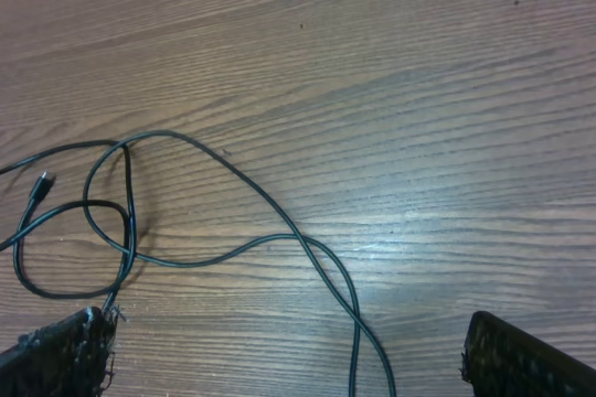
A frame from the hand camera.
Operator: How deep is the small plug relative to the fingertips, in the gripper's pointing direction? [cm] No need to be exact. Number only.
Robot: 25
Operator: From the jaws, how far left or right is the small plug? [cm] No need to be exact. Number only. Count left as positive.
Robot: 25
